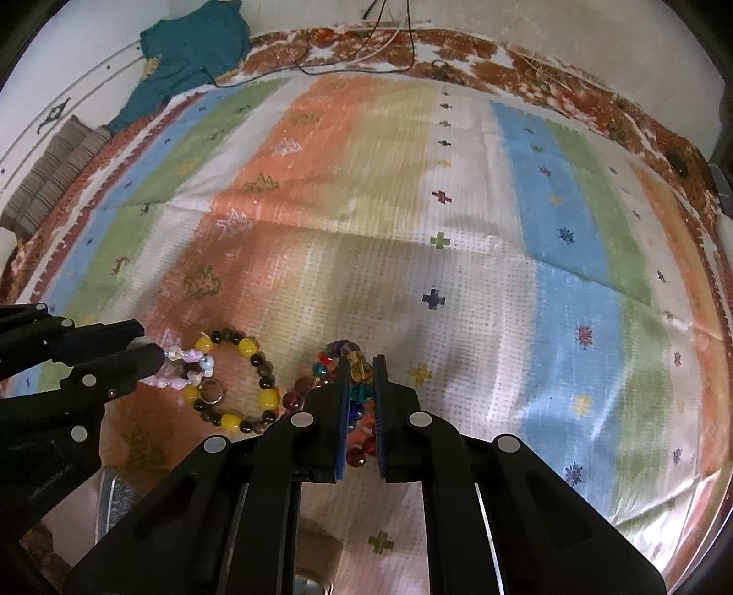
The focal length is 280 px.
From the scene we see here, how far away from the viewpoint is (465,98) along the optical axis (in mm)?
377

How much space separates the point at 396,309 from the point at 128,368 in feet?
0.558

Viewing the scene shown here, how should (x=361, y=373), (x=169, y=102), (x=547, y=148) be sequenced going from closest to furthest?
(x=361, y=373)
(x=547, y=148)
(x=169, y=102)

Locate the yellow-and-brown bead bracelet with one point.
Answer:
[257, 384]

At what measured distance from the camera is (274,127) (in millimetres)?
324

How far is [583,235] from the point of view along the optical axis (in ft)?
0.778

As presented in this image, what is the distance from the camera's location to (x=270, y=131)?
0.319 meters

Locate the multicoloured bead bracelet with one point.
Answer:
[355,389]

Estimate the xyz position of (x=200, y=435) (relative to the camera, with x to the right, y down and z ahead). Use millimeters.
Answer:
(-118, 98, 159)

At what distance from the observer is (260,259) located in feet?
0.733

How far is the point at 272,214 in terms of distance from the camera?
0.247 m

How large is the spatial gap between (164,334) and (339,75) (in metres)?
0.526

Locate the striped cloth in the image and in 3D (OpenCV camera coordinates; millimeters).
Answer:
(458, 256), at (75, -35, 219)

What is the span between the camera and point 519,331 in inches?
7.42

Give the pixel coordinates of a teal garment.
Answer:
(192,55)

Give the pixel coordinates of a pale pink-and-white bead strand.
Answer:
[183, 366]

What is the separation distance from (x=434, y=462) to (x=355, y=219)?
0.696 feet

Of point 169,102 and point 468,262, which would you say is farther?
point 169,102

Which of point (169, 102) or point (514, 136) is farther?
point (169, 102)

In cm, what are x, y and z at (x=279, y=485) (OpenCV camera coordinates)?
(-2.0, 4.3, 5.3)

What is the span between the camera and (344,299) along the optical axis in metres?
0.206

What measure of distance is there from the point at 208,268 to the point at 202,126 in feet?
1.079
